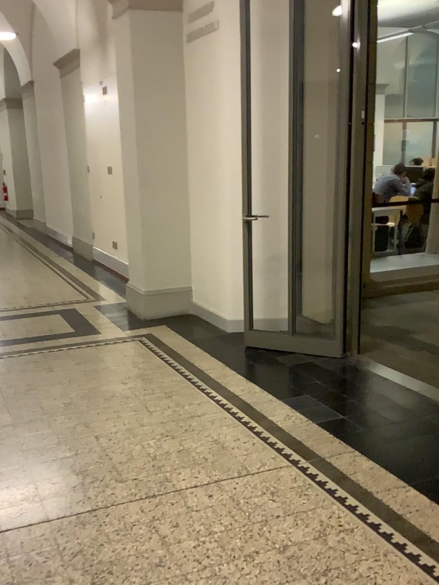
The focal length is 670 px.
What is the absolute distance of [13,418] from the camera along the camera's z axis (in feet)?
13.1

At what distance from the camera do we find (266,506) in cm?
296

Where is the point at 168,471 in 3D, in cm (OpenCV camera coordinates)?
(-25, 90, 331)

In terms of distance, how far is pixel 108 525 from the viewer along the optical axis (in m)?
2.81

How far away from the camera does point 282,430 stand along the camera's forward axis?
3.78m

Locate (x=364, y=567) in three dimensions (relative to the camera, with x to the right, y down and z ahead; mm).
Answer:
(546, 1031, 2504)

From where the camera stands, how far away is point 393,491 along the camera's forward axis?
3.06 m

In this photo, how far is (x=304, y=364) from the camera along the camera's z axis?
4925mm

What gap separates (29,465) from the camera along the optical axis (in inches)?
133

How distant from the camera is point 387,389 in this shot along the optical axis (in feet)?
14.3

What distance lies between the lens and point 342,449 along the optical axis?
11.5 ft

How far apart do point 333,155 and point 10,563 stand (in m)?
3.55

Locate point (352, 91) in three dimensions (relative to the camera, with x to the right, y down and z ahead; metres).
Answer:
(0.92, -1.39, 4.73)
